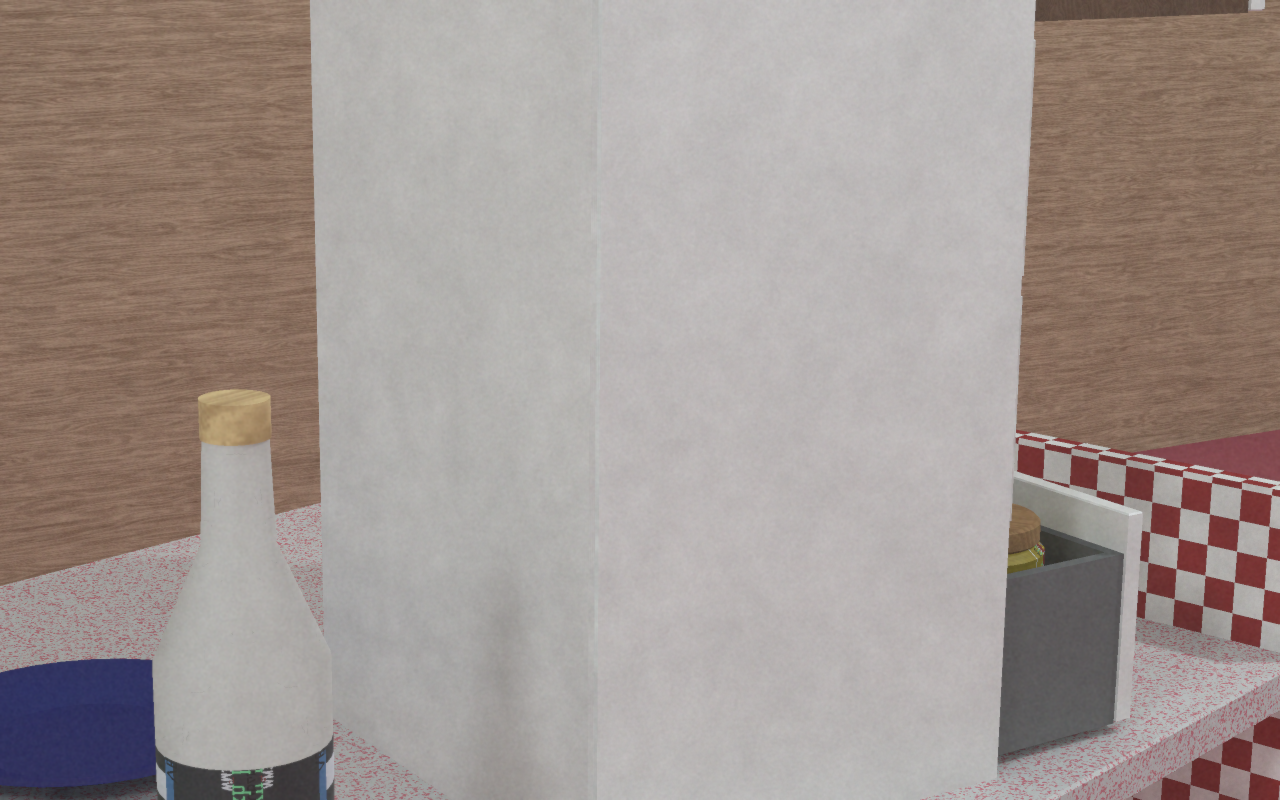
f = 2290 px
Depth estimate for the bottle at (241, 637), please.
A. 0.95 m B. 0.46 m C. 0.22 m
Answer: A
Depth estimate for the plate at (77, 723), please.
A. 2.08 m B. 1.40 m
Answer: B
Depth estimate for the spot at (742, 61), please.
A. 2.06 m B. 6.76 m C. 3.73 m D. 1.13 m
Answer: D
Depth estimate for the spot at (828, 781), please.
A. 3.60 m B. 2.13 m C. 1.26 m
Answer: C
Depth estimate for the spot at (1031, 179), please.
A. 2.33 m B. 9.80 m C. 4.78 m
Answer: C
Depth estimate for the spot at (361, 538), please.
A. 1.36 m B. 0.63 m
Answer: A
